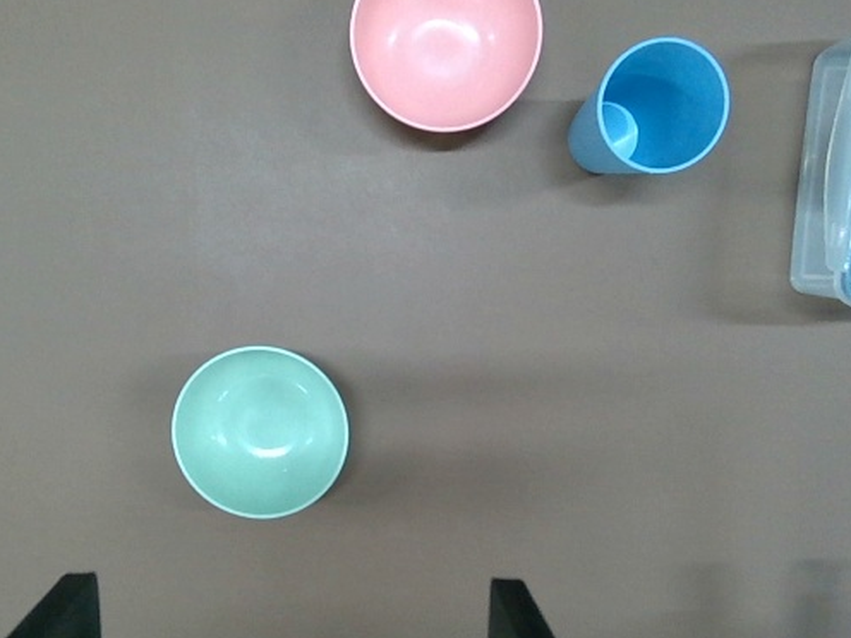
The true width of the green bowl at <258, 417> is 14 cm.
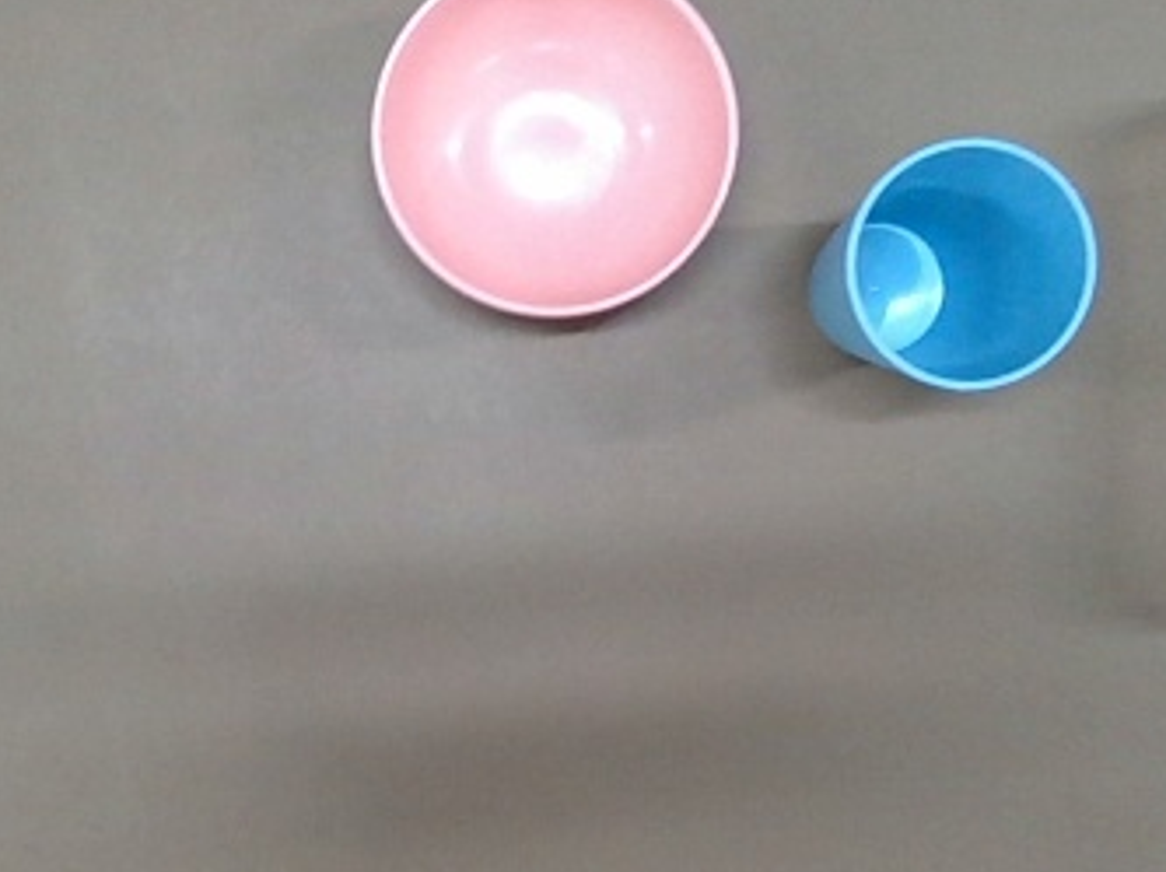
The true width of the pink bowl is 14 cm.
